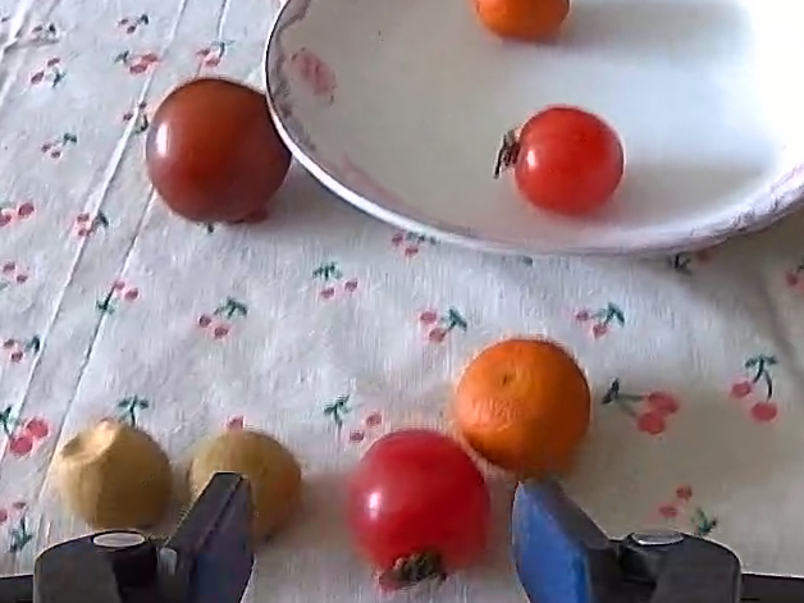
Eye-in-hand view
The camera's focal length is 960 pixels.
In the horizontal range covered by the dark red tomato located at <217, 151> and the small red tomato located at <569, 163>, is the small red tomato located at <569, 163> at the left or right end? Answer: right
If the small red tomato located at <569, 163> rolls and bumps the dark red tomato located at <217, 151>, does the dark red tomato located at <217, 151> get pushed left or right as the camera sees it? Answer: left
